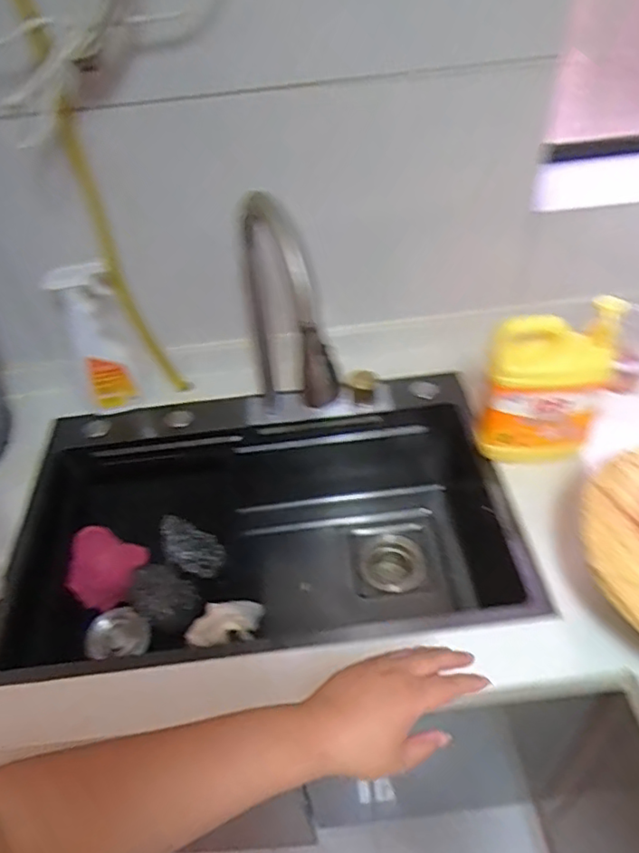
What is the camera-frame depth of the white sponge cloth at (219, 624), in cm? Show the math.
Edge pixels: (188, 628), (264, 614)
Real size across the line of sight ≈ 9.9 cm
Size in pixels = √((264 − 188)² + (628 − 614)²) = 77 px
Focal length ≈ 600 px
Depth = focal length × real size / size in pixels = 600 × 9.9 / 77 = 77.1 cm
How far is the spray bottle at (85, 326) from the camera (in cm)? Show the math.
Edge pixels: (70, 265), (111, 410)
Real size across the line of sight ≈ 23.3 cm
Size in pixels = √((111 − 70)² + (410 − 265)²) = 151 px
Depth = focal length × real size / size in pixels = 600 × 23.3 / 151 = 92.6 cm
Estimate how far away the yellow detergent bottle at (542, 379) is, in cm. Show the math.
Edge pixels: (549, 315), (549, 460)
Real size across the line of sight ≈ 19.1 cm
Size in pixels = 460 − 315 = 145 px
Depth = focal length × real size / size in pixels = 600 × 19.1 / 145 = 79.0 cm
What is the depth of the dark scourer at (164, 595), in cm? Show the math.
Edge pixels: (133, 573), (192, 622)
Real size across the line of sight ≈ 10.8 cm
Size in pixels = √((192 − 133)² + (622 − 573)²) = 77 px
Depth = focal length × real size / size in pixels = 600 × 10.8 / 77 = 84.2 cm
